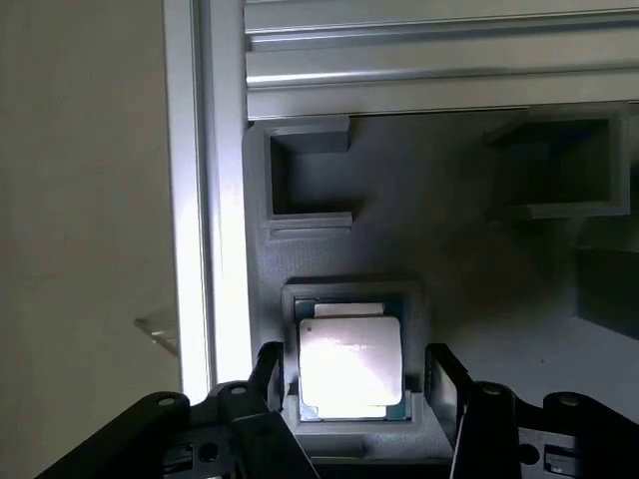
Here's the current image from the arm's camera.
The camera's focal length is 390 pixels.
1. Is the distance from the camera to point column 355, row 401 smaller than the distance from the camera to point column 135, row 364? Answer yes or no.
yes
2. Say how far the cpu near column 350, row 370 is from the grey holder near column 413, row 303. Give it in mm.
38 mm
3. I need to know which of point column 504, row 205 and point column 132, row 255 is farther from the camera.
point column 132, row 255
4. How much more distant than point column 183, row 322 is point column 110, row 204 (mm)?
834 mm
